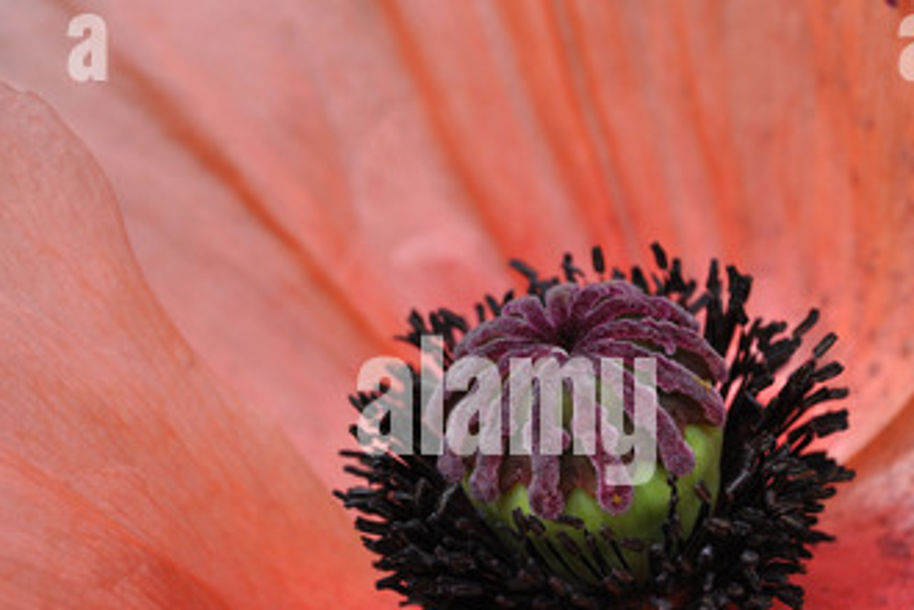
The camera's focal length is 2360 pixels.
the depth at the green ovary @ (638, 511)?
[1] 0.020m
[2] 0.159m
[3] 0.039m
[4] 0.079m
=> 2
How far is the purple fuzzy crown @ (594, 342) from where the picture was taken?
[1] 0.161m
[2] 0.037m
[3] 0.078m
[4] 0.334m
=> 1
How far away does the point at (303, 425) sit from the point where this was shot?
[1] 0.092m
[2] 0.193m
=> 2
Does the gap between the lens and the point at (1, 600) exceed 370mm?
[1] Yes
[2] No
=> 2
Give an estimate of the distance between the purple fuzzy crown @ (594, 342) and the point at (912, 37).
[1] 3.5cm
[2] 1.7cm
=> 1
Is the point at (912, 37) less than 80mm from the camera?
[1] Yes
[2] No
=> 2
